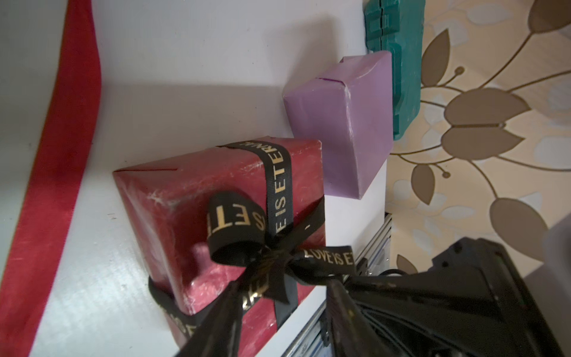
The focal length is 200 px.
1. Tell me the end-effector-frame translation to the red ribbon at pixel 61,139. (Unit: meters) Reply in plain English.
The TCP reaches the red ribbon at pixel 61,139 after a tool-frame translation of 0.127 m left, 0.056 m up and 0.048 m forward.
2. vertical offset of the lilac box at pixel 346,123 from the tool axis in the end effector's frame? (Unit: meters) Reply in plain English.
The TCP, moving up or down in gripper coordinates to center on the lilac box at pixel 346,123, needs to go 0.044 m up.
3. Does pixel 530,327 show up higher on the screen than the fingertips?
No.
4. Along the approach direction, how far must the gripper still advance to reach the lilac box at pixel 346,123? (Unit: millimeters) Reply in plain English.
Counting only the direction the gripper points, the lilac box at pixel 346,123 is ahead of the jaw tips by 139 mm.
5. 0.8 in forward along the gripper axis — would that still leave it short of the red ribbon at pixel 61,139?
yes
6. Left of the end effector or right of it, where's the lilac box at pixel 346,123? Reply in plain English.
Relative to the gripper, the lilac box at pixel 346,123 is on the right.
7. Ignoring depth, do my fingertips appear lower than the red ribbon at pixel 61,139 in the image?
Yes.
